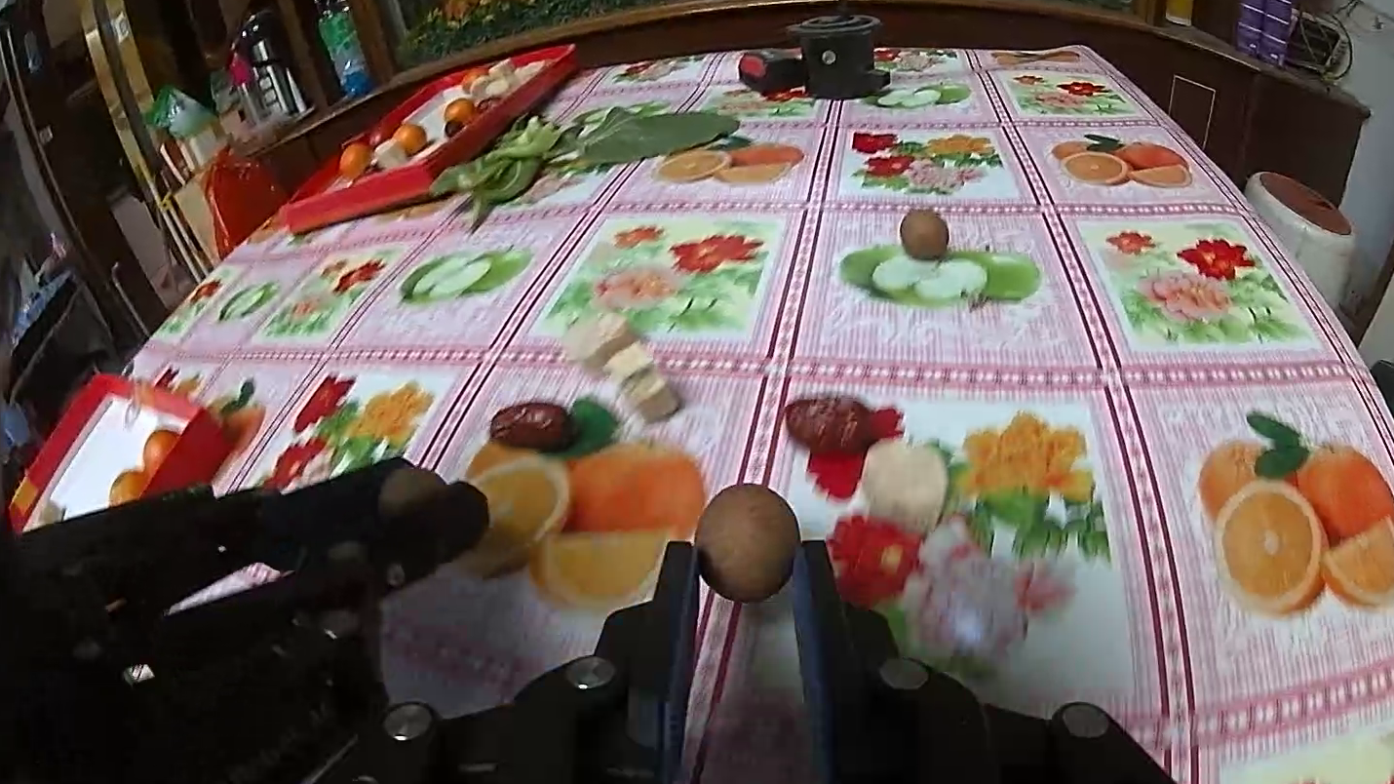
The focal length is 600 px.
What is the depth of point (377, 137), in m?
0.46
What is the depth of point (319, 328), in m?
0.27
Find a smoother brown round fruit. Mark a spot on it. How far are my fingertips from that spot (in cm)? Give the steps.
Where the fingertips would meet: pixel (745, 575), depth ≈ 12.9 cm
Smoother brown round fruit: pixel (745, 534), depth ≈ 11.5 cm
Ahead = object depth - fingertip depth = 11.5 - 12.9 = -1.4 cm
Right of the fingertips ≈ 0.0 cm
Down from the fingertips ≈ -1.2 cm
Total distance = sqrt(ahead^2 + right^2 + down^2) = sqrt((-1.4)^2 + 0.0^2 + (-1.2)^2) = 1.8 cm
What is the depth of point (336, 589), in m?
0.10
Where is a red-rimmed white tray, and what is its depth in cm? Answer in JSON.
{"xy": [328, 200], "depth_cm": 36.3}
